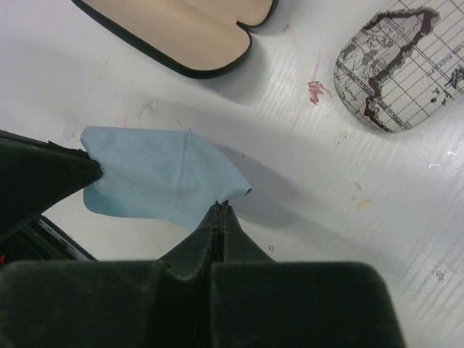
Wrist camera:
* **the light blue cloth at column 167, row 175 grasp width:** 6 cm.
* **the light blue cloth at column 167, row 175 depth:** 18 cm.
